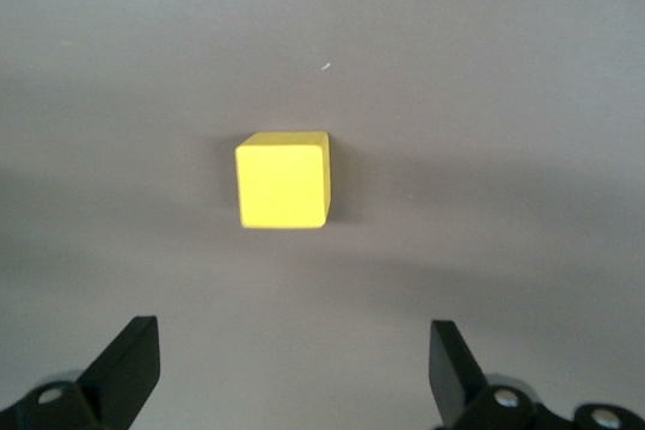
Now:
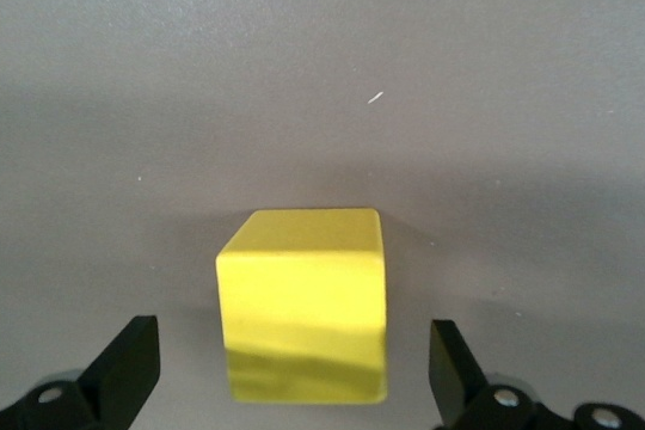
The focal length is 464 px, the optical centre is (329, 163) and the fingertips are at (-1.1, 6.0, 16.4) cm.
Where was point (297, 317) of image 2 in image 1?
[279, 185]
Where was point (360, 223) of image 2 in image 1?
[315, 135]
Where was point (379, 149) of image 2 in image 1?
[328, 97]
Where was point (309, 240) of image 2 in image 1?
[286, 142]
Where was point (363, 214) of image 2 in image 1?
[318, 133]
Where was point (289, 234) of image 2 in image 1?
[276, 139]
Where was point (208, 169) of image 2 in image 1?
[228, 106]
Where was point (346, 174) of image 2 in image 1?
[310, 111]
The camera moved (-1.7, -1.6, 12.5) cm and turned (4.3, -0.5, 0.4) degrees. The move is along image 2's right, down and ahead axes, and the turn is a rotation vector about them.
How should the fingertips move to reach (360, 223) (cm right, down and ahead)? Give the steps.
In image 1: (315, 135)
Lens distortion: small
With the camera's turn undone = (315, 135) rotated by (-4.3, 0.5, -0.4) degrees = (319, 170)
Parallax in y = 170 - 223 = -53 px
Pixels from centre = 170 - 163 = 7 px
Depth = (focal length · move down - pixels from centre · move ahead) / parallax = (464 · (-1.6) - 7 · 12.5) / (-53) = (-742.4 - 87.5) / (-53) = -829.9 / (-53) = 15.7 cm
Right of the camera = (x - centre x) · depth / focal length = (360 - 329) · 15.7 / 464 = 1.0 cm
Down from the camera = (y - centre y) · depth / focal length = (223 - 163) · 15.7 / 464 = 2.0 cm
From the fingertips = (right, down, depth) - fingertips = (1.0, 2.0, 15.7) - (-1.1, 6.0, 16.4) = (2.1, -4.0, -0.7) cm
Would the fingertips close on that exact spot? no
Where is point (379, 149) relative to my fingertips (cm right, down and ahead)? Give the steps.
In image 1: (328, 97)
Lens distortion: small
With the camera's turn undone = (328, 97) rotated by (-4.3, 0.5, -0.4) degrees = (332, 132)
Parallax in x = 332 - 379 = -47 px
Pixels from centre = 332 - 329 = 3 px
Depth = (focal length · move right - pixels from centre · move ahead) / parallax = (464 · (-1.7) - 3 · 12.5) / (-47) = (-788.8 - 37.5) / (-47) = -826.3 / (-47) = 17.6 cm
Right of the camera = (x - centre x) · depth / focal length = (379 - 329) · 17.6 / 464 = 1.9 cm
Down from the camera = (y - centre y) · depth / focal length = (149 - 163) · 17.6 / 464 = -0.5 cm
From the fingertips = (right, down, depth) - fingertips = (1.9, -0.5, 17.6) - (-1.1, 6.0, 16.4) = (3.0, -6.5, 1.2) cm
Would the fingertips close on that exact spot? no
